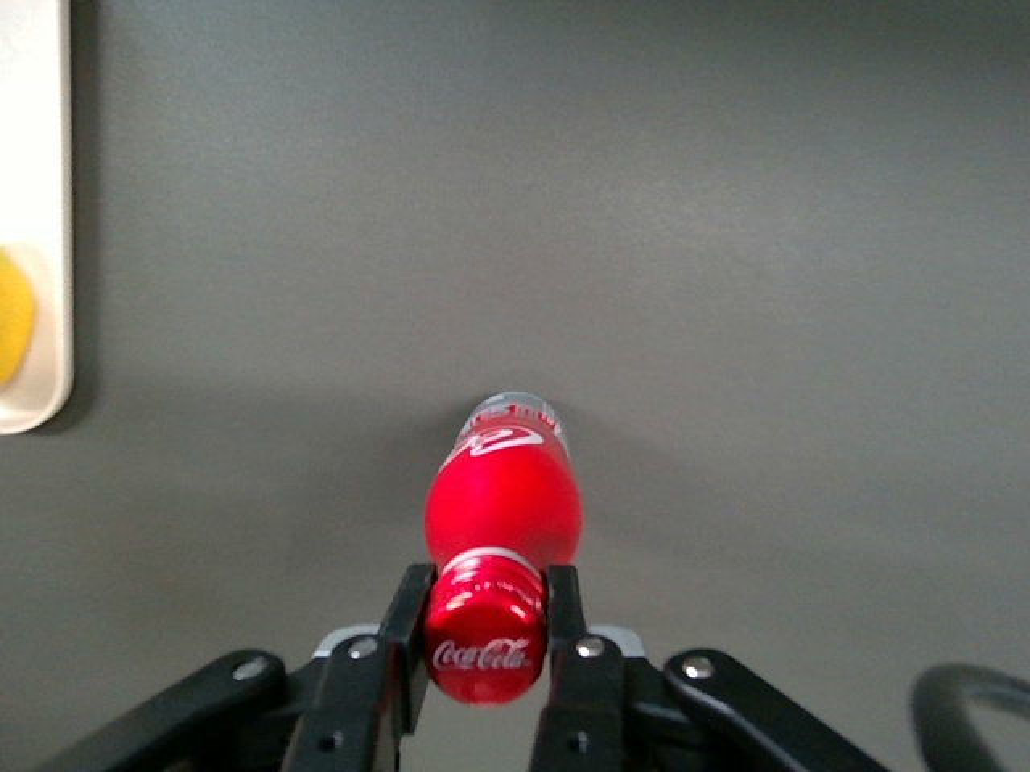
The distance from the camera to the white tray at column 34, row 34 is 29.1 centimetres.
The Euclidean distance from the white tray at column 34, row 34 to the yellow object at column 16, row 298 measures 12.4 centimetres.
